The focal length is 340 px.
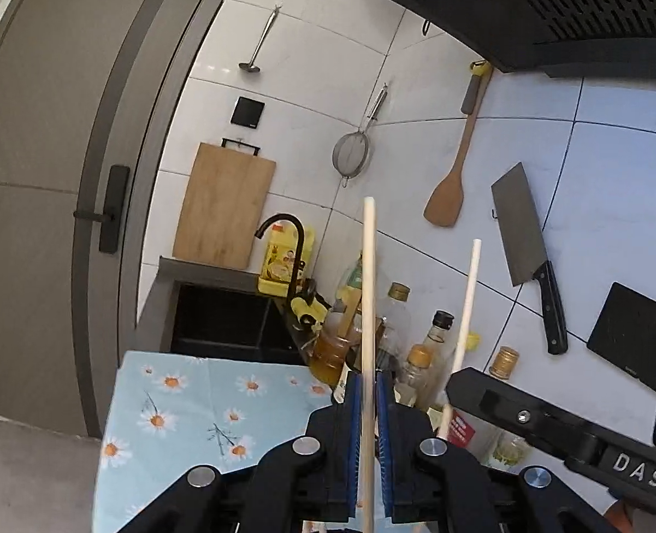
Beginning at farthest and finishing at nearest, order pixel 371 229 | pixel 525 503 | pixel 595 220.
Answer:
pixel 595 220 > pixel 371 229 > pixel 525 503

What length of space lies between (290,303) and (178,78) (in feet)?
2.643

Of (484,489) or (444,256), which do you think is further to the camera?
(444,256)

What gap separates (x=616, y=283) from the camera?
0.293m

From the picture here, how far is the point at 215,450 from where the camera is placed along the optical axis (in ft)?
1.355

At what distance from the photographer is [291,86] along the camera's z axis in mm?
978

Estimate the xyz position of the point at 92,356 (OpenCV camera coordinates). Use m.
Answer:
(-0.910, 0.308, 1.023)

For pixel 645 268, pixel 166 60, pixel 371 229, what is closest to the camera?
pixel 371 229

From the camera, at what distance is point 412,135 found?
0.782 meters

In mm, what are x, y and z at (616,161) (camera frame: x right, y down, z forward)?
(372, -154, 309)

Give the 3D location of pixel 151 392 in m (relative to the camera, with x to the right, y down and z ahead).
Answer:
(-0.302, 0.200, 0.481)

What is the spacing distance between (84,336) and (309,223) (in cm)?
94.3

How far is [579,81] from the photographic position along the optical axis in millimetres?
364

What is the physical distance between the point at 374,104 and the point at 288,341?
0.782 meters

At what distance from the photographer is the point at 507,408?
4.55 inches

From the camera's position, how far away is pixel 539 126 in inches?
17.22

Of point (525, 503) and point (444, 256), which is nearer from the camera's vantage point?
point (525, 503)

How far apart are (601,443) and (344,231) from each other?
971 mm

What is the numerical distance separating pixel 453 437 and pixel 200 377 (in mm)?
448

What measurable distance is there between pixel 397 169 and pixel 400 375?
0.528 meters

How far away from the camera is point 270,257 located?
3.536ft

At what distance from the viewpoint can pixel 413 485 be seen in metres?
0.064

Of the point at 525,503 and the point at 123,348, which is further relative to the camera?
the point at 123,348
